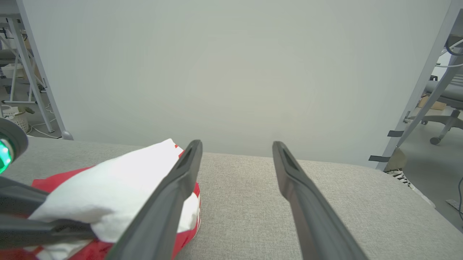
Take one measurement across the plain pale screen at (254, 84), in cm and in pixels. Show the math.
Actual span ≈ 117.1 cm
Opposite edges: (50, 84), (415, 84)
Span in pixels = 415 - 50 = 365 px
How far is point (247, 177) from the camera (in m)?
0.331
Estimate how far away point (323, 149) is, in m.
0.573
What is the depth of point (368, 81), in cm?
47.0
